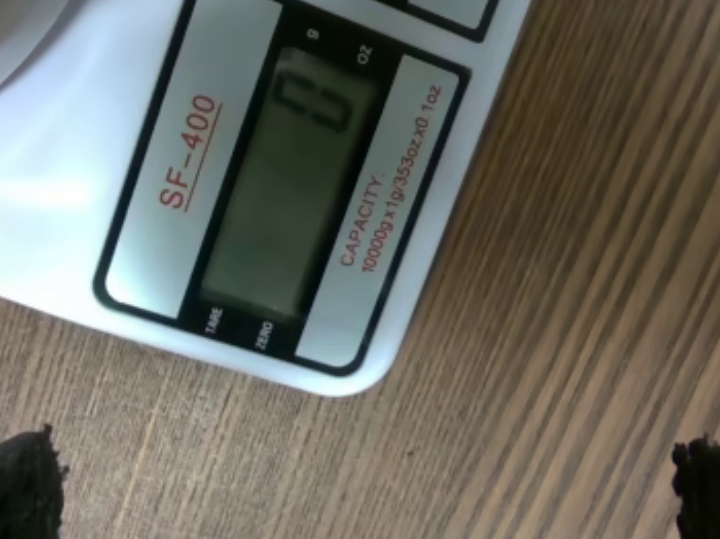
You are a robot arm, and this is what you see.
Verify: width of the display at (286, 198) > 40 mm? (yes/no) No
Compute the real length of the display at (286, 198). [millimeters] The physical length of the display at (286, 198) comes to roughly 51 mm.
